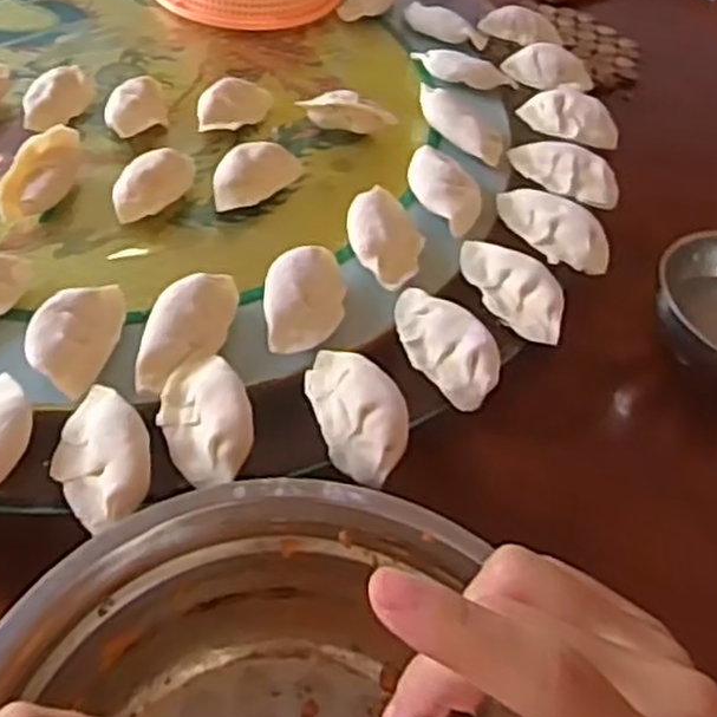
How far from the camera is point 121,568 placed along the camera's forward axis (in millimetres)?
346

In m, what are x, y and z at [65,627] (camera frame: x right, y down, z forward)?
(-0.112, 0.098, 0.334)

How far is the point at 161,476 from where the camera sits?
388 mm

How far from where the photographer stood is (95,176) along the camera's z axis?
0.508 metres

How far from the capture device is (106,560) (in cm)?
34.1

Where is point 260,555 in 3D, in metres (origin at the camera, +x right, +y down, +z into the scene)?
(-0.044, 0.078, 0.375)

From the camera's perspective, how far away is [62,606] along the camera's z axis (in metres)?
0.332

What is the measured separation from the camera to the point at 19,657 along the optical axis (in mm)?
319

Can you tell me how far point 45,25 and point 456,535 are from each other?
0.499m

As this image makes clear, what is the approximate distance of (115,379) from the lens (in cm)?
41.1

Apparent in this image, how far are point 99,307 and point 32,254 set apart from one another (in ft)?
0.215

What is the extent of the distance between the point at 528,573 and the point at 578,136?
0.422 metres

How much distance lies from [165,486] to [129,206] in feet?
0.574

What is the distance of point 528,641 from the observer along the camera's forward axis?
19.6 cm

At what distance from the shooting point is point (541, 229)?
516 millimetres

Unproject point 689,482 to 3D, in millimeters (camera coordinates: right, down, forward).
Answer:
(175, 60, 504)

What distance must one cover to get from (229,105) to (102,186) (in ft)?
0.348

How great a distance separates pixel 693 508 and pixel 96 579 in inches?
12.50
